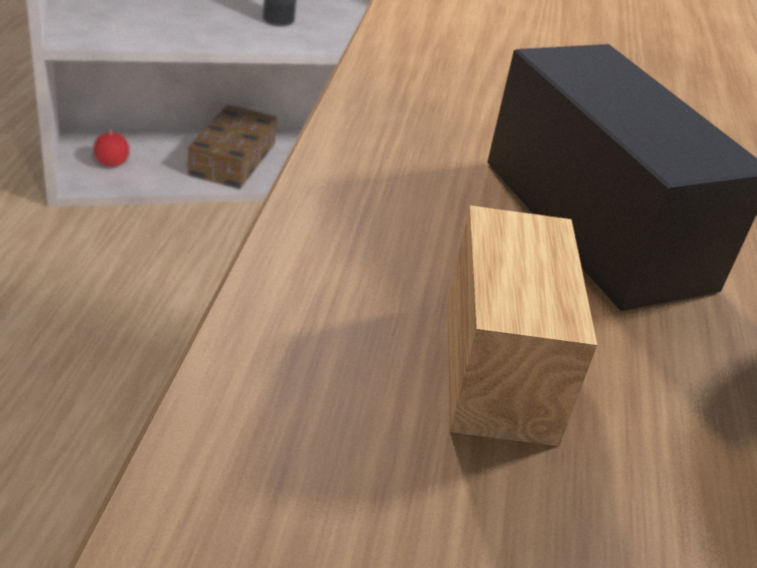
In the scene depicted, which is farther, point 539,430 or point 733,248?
point 733,248

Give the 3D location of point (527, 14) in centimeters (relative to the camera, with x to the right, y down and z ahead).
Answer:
(7.4, -13.4, 46.2)

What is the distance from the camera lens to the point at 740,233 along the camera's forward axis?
0.278m

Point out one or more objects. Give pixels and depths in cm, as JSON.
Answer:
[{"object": "box", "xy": [624, 173], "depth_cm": 26.8}]

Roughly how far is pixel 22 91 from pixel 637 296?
1.736 meters

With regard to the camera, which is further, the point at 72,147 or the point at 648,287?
the point at 72,147

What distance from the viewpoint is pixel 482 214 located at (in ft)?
0.817

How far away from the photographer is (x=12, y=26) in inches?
78.83

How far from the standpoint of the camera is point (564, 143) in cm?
29.3

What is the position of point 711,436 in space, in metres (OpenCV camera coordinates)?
(0.087, 0.040, 0.243)

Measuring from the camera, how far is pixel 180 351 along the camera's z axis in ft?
4.221

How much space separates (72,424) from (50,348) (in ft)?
0.478

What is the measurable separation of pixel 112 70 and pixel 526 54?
1.445 m

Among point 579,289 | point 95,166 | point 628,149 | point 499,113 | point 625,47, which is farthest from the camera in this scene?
point 95,166

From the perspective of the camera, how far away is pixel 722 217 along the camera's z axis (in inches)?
10.64

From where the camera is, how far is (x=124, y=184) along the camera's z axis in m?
1.559

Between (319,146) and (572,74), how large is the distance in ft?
0.301

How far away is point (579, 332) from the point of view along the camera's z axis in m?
0.215
